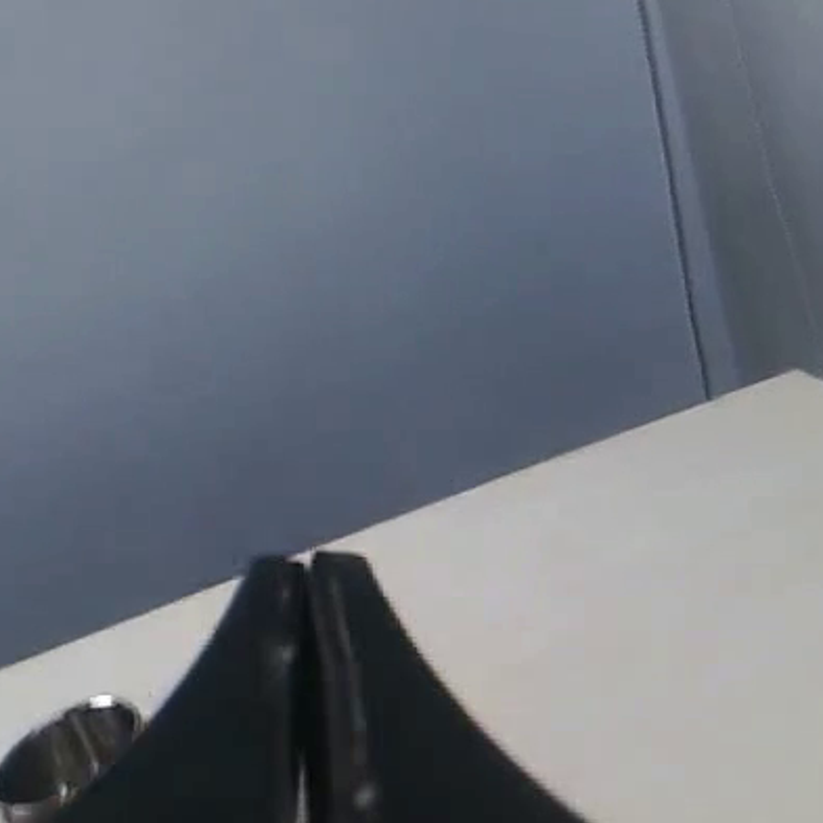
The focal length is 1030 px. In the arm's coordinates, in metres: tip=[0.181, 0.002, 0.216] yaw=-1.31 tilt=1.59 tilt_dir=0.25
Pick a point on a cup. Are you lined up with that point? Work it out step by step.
Cup: pixel (68, 757)
Where the gripper would land if lowered vertically: below the picture
Offset right in the picture ~ -0.188 m
Offset up in the picture ~ 0.285 m
Picture right, in the arm's axes = (cos(yaw), sin(yaw)) = (cos(-1.31), sin(-1.31)) = (0.258, -0.966)
Picture up, in the arm's axes = (-sin(yaw), cos(yaw)) = (0.966, 0.258)
Move = offset right * picture right + offset up * picture up = -0.188 * (0.258, -0.966) + 0.285 * (0.966, 0.258) = (0.227, 0.255) m
Target = tip + move = (0.181, 0.002) + (0.227, 0.255) = (0.408, 0.257) m
Distance to move = sqrt(0.227**2 + 0.255**2) = 0.341 m
Lined up (within 0.02 m)? 0.341 >= 0.02, so no
